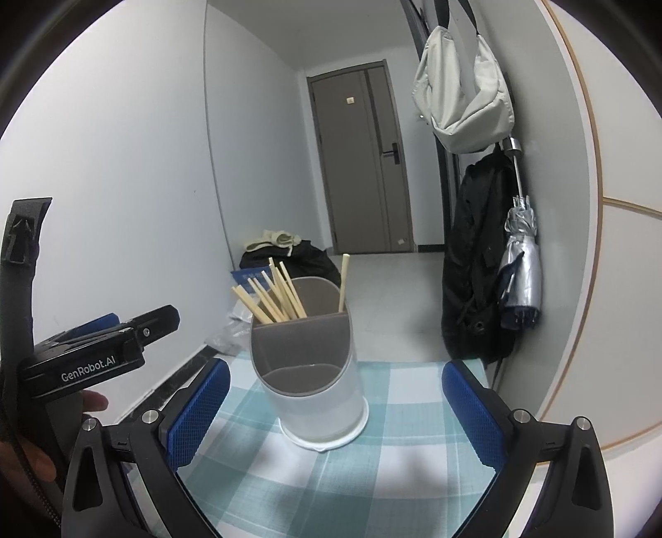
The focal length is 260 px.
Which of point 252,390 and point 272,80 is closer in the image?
point 252,390

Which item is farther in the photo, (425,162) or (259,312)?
(425,162)

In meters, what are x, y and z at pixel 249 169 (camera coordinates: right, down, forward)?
(-0.594, -0.796, 1.516)

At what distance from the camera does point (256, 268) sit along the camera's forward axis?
133.0 centimetres

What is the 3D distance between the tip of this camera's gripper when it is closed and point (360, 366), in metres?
0.288

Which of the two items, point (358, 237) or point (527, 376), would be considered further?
point (358, 237)

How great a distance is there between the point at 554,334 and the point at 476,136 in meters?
0.347

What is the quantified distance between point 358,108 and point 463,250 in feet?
7.760

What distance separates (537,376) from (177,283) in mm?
1323

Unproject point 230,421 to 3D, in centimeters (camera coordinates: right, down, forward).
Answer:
(-15.4, 19.2, 30.6)

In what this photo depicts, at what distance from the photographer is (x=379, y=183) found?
91.87 inches

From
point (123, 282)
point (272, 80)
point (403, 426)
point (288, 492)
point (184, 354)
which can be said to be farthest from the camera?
point (272, 80)

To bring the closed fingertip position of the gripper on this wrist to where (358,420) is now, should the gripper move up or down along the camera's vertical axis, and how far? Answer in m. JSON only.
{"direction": "down", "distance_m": 0.120}

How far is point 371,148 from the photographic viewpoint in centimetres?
221.0

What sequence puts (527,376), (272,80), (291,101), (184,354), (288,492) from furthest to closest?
(291,101)
(272,80)
(184,354)
(527,376)
(288,492)

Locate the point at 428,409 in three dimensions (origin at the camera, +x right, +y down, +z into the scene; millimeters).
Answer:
(117, 158, 288)

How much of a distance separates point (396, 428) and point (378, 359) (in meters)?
0.796

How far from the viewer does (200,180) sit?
3.700ft

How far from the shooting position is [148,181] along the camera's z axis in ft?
2.728

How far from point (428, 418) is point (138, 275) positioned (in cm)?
111.9

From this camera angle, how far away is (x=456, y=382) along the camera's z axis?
0.094m

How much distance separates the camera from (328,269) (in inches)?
56.82

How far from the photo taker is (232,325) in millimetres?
1265

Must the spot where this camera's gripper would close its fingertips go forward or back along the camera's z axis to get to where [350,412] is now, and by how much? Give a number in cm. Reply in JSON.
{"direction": "forward", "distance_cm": 12.2}

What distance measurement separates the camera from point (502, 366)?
0.512 metres

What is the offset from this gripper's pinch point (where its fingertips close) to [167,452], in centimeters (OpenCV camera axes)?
(-5.5, 1.5, -7.5)

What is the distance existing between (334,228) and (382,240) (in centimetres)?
53.2
